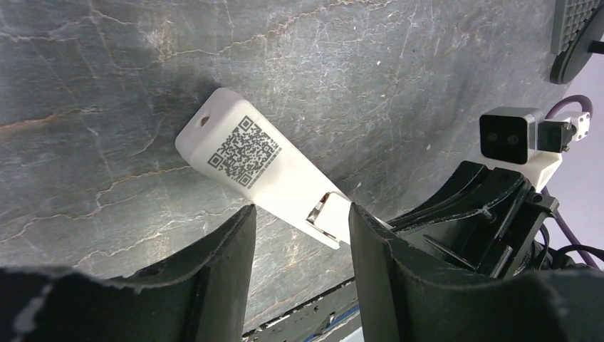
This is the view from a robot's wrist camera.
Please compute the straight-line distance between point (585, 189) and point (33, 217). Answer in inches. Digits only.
32.6
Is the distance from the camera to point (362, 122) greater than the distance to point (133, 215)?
yep
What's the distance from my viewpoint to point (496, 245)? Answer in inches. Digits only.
8.6
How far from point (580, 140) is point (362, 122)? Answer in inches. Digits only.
25.2
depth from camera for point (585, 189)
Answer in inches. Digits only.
24.0
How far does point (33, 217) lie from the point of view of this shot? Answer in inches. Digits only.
4.4
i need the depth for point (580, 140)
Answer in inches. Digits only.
23.8
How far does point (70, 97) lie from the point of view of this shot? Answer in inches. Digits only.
4.0
